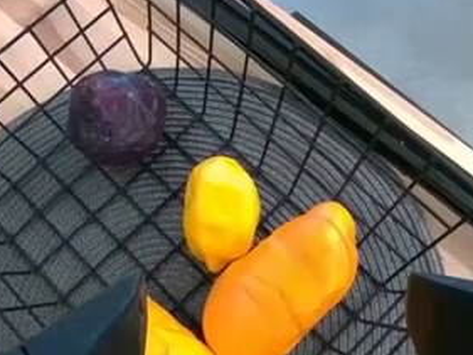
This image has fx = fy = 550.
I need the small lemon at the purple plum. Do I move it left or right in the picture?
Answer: left
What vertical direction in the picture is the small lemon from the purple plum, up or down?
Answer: down
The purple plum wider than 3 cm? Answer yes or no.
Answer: Yes
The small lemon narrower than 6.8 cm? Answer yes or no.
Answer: Yes
